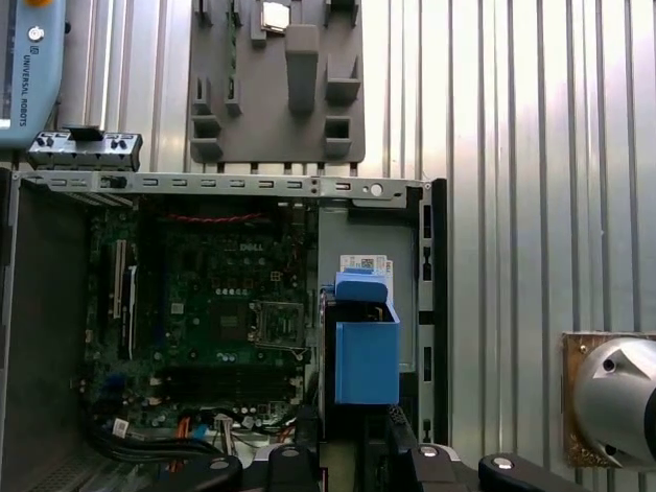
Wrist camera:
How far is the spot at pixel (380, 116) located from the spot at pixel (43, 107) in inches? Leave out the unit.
15.0
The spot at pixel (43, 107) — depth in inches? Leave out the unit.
17.8
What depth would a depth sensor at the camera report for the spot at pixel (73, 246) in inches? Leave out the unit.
17.0
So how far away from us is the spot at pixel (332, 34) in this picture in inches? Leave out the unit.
20.0
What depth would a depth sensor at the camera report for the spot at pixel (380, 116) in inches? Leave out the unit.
20.0
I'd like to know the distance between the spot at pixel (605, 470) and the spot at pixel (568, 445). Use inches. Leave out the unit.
2.1
